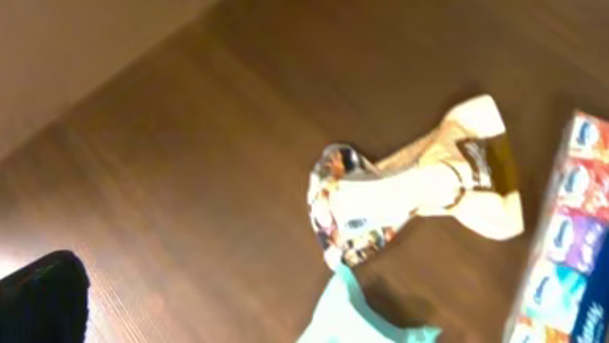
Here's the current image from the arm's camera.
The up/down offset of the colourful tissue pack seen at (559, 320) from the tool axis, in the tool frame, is 11.3 in down.
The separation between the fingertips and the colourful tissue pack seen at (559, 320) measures 15.8 in.
